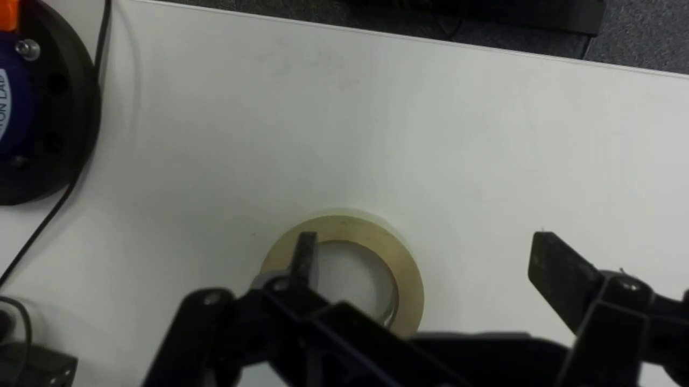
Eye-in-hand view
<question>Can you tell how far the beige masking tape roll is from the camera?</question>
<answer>around 272 millimetres</answer>
